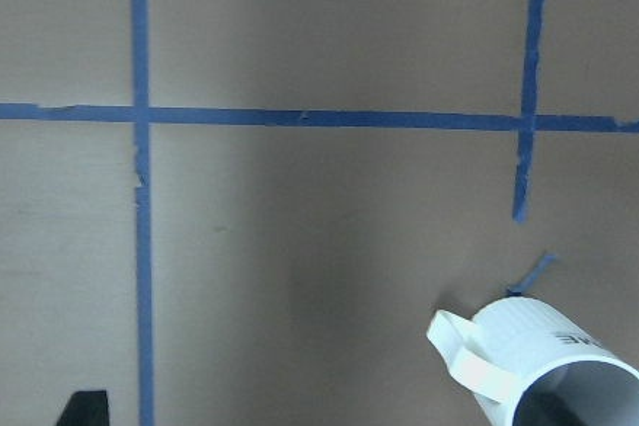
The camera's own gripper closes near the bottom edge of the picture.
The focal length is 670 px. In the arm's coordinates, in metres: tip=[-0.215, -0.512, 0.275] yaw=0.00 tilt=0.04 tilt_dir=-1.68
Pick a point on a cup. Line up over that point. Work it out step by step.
Cup: at (520, 345)
Where the gripper would land: (278, 192)
Error right in the picture ≈ 0.133 m
Error up in the picture ≈ -0.075 m
Picture right, in the arm's axes = (cos(yaw), sin(yaw)) = (cos(0.00), sin(0.00)) = (1.000, 0.000)
Picture up, in the arm's axes = (-sin(yaw), cos(yaw)) = (0.000, 1.000)
Move = error right × picture right + error up × picture up = 0.133 × (1.000, 0.000) + (-0.075) × (0.000, 1.000) = (0.133, -0.075) m
Target = tip + move = (-0.215, -0.512) + (0.133, -0.075) = (-0.082, -0.587) m
Length of the move = √(0.133² + (-0.075)²) = 0.153 m
Lined up before moving (within 0.02 m)? 0.153 ≥ 0.02, so no
